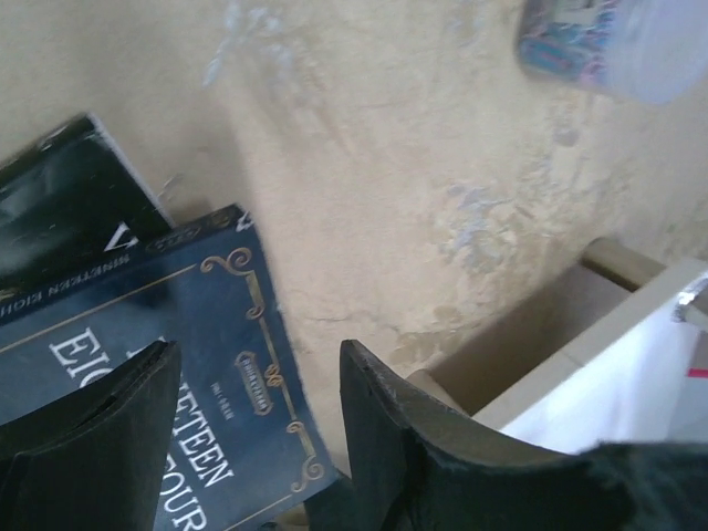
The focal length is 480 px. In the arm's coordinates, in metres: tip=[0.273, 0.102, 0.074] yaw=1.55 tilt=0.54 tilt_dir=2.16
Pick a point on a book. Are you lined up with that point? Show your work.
Book: pixel (187, 290)
Where the gripper would land: (225, 302)
Offset right in the picture ≈ -0.013 m
Offset up in the picture ≈ 0.009 m
Picture right, in the arm's axes = (cos(yaw), sin(yaw)) = (cos(1.55), sin(1.55)) = (0.021, 1.000)
Picture up, in the arm's axes = (-sin(yaw), cos(yaw)) = (-1.000, 0.021)
Move = offset right × picture right + offset up × picture up = -0.013 × (0.021, 1.000) + 0.009 × (-1.000, 0.021) = (-0.009, -0.013) m
Target = tip + move = (0.273, 0.102) + (-0.009, -0.013) = (0.264, 0.089) m
Distance to move = √((-0.009)² + (-0.013)²) = 0.016 m
Lined up (within 0.02 m)? 0.016 < 0.02, so yes
